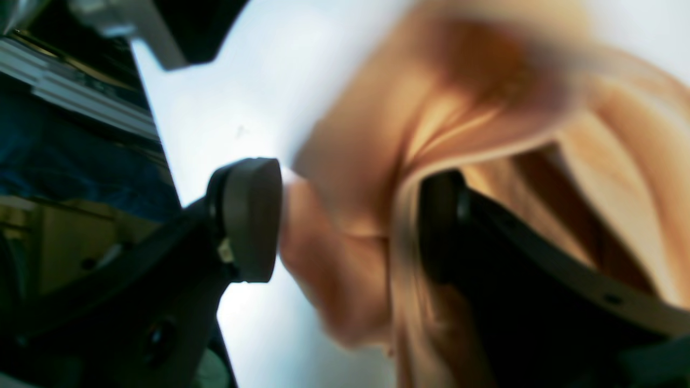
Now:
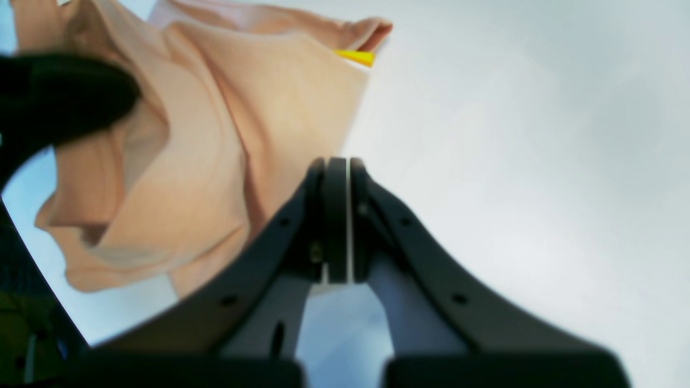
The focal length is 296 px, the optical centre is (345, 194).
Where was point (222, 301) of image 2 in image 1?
on the gripper
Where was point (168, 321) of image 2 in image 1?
on the gripper
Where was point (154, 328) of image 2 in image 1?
on the gripper
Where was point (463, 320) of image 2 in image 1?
on the gripper
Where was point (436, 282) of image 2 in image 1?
on the gripper
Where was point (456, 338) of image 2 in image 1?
on the gripper
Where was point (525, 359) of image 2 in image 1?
on the gripper
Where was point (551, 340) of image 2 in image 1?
on the gripper
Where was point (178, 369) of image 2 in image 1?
on the gripper
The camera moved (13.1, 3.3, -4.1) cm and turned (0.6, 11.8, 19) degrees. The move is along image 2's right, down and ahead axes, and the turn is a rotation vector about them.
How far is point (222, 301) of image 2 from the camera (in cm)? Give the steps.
In image 1: it moves with the camera, so can't triangulate
Depth ≈ 5.8 cm
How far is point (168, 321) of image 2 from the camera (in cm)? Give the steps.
In image 1: it moves with the camera, so can't triangulate
Depth ≈ 5.2 cm
